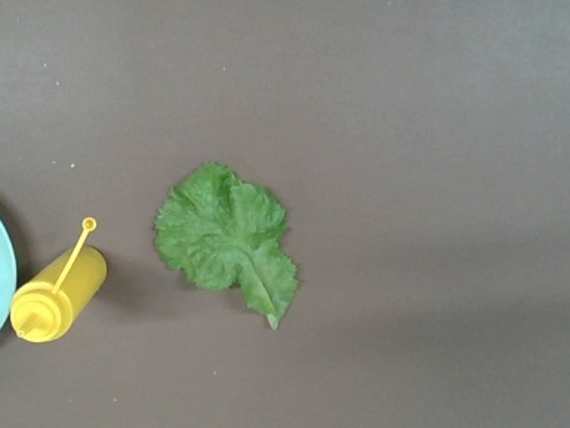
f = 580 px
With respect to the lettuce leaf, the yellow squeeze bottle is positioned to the left in the frame.
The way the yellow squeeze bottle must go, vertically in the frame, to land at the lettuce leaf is up.
